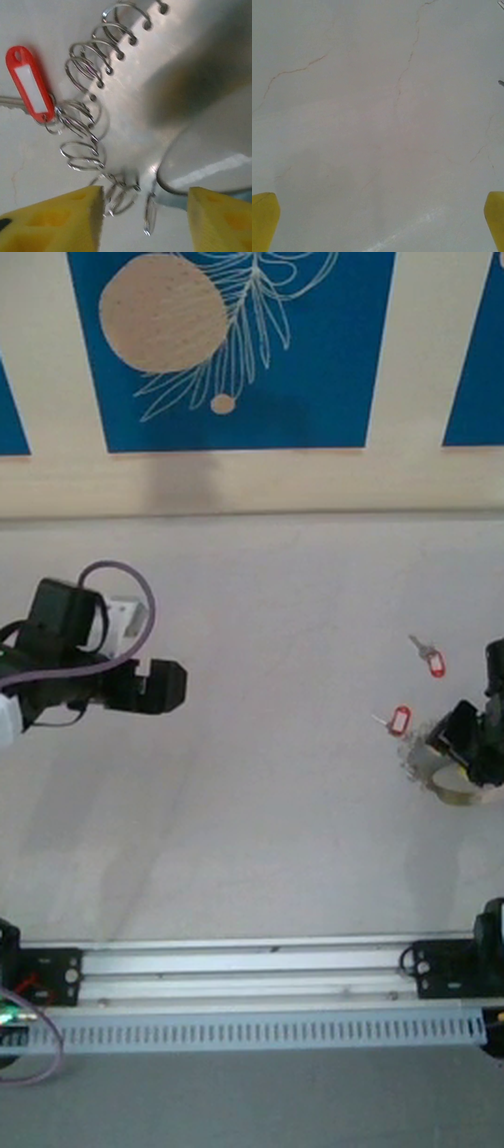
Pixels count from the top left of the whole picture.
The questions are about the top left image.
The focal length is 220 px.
What's the lateral misalignment of the grey rounded shell @ (233, 146) relative to the jaws? Use centimetres. Use a full sentence.
The lateral offset of the grey rounded shell @ (233, 146) from the gripper fingertips is 4.4 centimetres to the right.
As viewed from the wrist camera, by how much is the grey rounded shell @ (233, 146) above or below the gripper's line? Use centimetres. Use a full sentence.
Measured in the wrist cam image, the grey rounded shell @ (233, 146)'s vertical distance from the end effector's aim line is 1.1 centimetres up.
With 9 centimetres more along my pointing direction, would I still be short of the red key tag @ (29, 84)? Reply YES or NO.
NO
Sideways, where's the red key tag @ (29, 84) compared to the fingertips? Use centimetres. Use a full sentence.
Measured left/right from the fingertips, the red key tag @ (29, 84) sits 7.0 centimetres to the left.
which way in the cam pic up or down so the jaws face the red key tag @ (29, 84)
Use a full sentence.
To be aimed dead at the red key tag @ (29, 84), I should move in my camera view up.
fingertips to the grey rounded shell @ (233, 146), forward component along the approach axis only? Use centimetres. Use a full sentence.
The approach depth from the fingertips to the grey rounded shell @ (233, 146) is about 2.3 centimetres.
